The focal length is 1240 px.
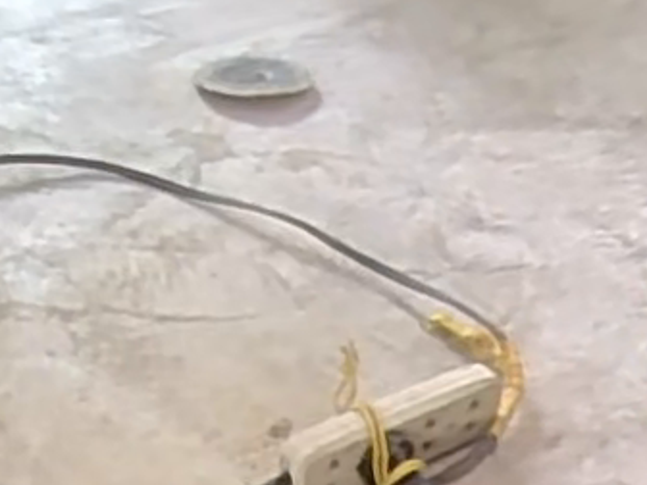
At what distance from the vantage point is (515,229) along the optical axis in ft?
3.030

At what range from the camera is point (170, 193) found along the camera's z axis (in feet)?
3.034

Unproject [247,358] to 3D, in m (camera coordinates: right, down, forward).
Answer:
(-0.048, 0.073, 0.778)

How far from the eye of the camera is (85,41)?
1.131m

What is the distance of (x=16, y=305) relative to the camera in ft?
2.617

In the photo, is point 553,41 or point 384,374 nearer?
point 384,374

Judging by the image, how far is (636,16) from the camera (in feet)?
4.282

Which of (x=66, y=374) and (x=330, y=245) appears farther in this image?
(x=330, y=245)

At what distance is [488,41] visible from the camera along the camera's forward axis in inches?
47.72

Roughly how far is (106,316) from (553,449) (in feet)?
0.958

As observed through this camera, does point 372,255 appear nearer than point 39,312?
No

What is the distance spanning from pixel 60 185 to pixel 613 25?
2.080ft

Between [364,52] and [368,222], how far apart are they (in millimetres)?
305

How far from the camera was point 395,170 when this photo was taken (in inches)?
38.89

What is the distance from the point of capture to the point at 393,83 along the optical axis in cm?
111.8

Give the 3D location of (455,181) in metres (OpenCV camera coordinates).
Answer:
(0.104, -0.048, 0.986)

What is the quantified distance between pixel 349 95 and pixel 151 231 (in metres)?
0.284

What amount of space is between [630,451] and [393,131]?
0.389 metres

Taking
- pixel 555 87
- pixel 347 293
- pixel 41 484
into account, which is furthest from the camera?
pixel 555 87

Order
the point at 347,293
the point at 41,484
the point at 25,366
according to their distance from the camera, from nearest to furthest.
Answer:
the point at 41,484
the point at 25,366
the point at 347,293

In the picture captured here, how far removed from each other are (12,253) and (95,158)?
13.2cm

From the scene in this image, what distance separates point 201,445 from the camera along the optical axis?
27.66 inches

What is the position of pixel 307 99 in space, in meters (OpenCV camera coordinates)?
(-0.014, -0.123, 1.071)
